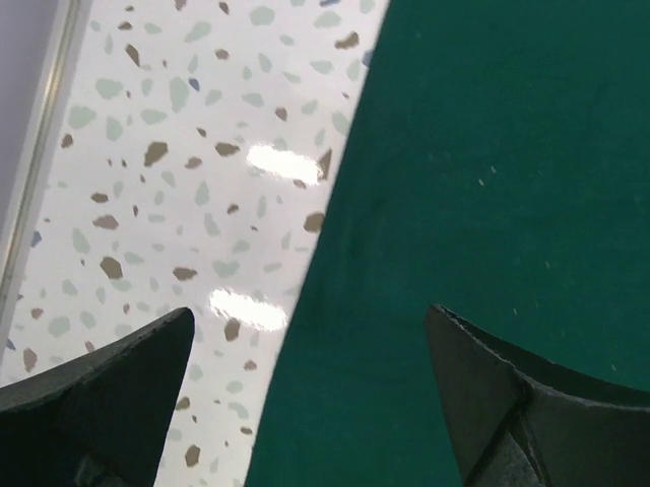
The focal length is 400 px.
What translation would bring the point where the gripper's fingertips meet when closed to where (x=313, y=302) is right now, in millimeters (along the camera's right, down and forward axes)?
(-7, 21, 173)

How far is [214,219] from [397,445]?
24.0 cm

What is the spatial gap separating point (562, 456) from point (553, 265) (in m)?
0.280

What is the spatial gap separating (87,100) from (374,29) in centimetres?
23.5

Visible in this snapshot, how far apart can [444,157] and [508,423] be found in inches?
9.95

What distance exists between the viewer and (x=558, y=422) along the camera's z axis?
0.065 meters

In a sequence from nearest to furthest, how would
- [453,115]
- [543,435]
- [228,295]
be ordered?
[543,435] < [453,115] < [228,295]

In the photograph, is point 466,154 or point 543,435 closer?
point 543,435

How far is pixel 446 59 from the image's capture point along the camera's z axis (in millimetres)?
301

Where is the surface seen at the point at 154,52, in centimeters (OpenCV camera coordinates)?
(-14.0, -15.4, 31.1)

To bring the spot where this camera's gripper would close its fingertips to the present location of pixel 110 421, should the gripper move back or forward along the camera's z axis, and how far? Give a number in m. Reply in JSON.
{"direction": "back", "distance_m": 0.058}

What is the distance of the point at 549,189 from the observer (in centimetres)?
30.5

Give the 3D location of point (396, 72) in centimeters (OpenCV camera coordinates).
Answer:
(5.0, -13.4, 30.3)

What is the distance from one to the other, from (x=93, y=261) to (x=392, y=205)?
9.86 inches

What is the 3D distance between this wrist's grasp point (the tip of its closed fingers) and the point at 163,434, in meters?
0.061

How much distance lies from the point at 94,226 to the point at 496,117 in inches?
13.13

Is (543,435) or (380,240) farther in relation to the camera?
(380,240)

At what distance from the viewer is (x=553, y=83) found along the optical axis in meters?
0.299

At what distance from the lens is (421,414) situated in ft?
1.063

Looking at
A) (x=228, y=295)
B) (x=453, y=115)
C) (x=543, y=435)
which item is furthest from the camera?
(x=228, y=295)

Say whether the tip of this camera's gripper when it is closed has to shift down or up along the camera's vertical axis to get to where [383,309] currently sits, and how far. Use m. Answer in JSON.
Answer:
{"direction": "down", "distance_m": 0.026}

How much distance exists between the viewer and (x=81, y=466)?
0.080 metres

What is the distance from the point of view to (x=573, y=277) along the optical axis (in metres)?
0.309

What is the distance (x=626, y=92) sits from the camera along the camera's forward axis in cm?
29.7

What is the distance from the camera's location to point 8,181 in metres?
0.329

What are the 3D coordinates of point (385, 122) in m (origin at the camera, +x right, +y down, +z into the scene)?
(0.042, -0.097, 0.306)
